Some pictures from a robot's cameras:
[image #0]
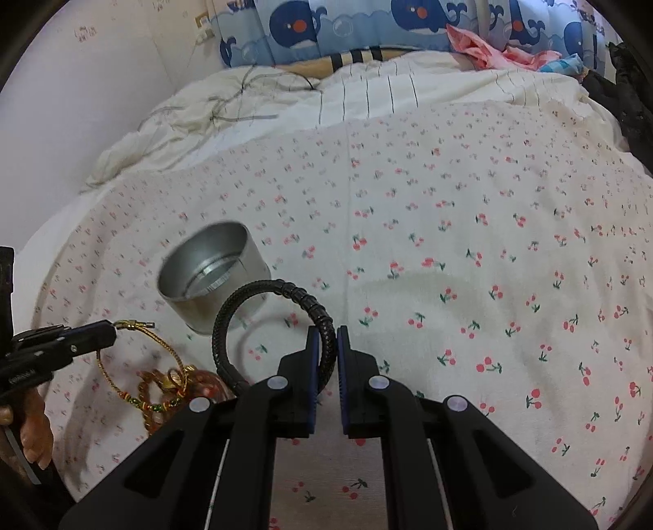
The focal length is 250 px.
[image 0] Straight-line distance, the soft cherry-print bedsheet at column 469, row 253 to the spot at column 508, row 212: 7.4 cm.
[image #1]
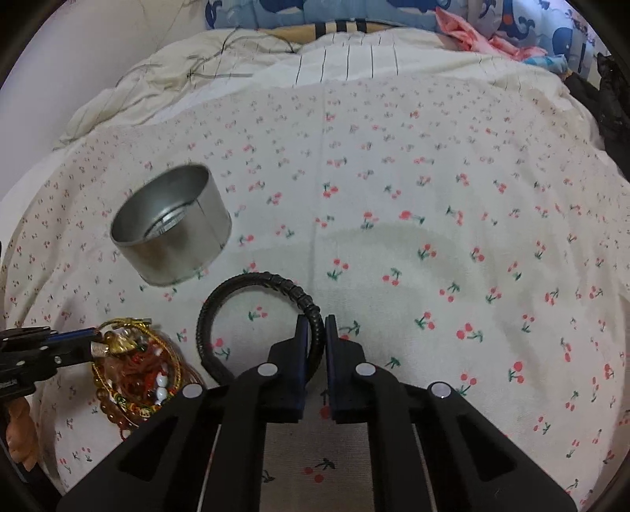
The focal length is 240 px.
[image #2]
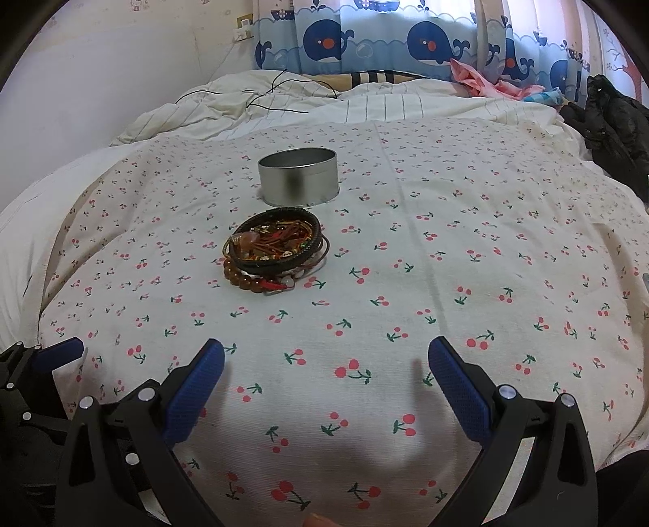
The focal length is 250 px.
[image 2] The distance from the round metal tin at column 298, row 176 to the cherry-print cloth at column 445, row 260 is 17.2 cm.
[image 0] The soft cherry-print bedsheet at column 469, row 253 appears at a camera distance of 17.5 cm.
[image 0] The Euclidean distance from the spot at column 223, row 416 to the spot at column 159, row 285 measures 16.9 cm.
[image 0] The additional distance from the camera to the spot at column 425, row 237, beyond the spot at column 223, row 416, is 13.2 cm.
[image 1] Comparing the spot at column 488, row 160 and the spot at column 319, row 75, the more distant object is the spot at column 319, row 75.
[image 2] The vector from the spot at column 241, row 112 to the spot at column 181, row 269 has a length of 81.2 cm.
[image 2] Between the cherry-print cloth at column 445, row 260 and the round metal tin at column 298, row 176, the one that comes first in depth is the cherry-print cloth.
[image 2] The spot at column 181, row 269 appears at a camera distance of 21.9 cm.
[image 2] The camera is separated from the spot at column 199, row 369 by 8.6 cm.
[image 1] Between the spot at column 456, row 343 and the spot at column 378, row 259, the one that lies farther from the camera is the spot at column 378, row 259.
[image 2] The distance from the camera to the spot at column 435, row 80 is 75.4 cm.
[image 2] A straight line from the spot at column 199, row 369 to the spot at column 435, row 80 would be 120.8 cm long.
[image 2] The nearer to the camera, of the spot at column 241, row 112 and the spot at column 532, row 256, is the spot at column 532, row 256.
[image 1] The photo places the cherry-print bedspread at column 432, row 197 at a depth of 16.5 cm.
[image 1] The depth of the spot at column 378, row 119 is 25.0 cm.
